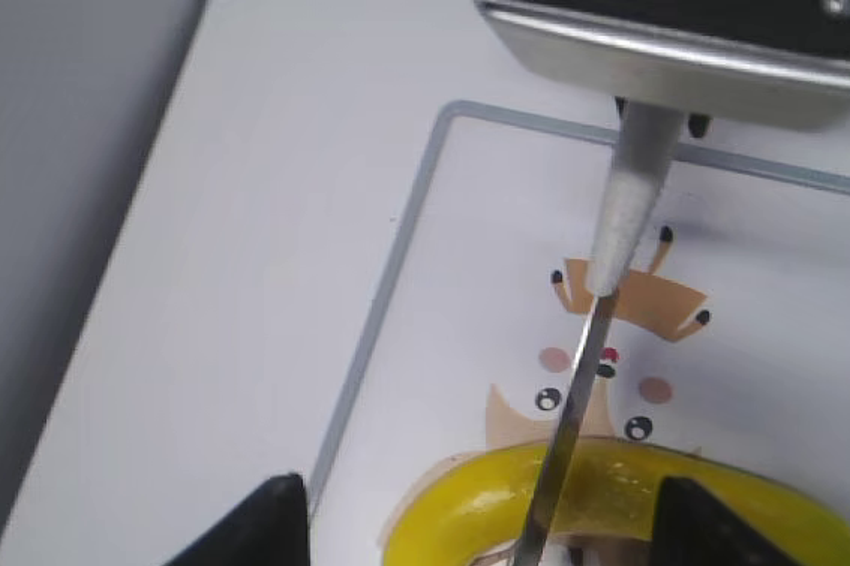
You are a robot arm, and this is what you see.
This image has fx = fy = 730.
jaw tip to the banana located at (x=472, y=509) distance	6.2 inches
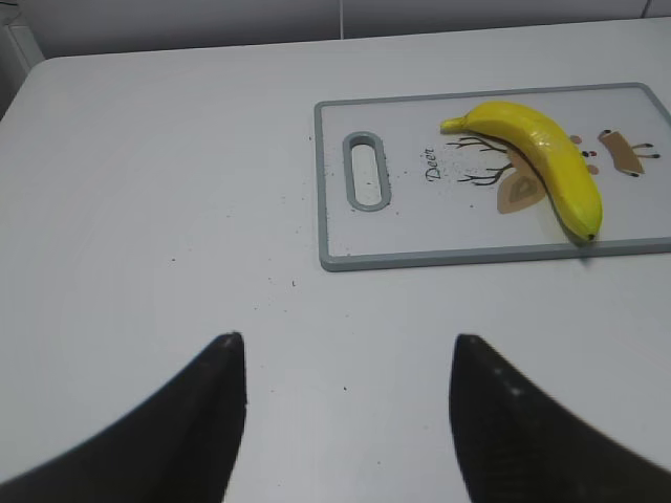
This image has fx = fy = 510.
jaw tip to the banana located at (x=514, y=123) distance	16.4 inches
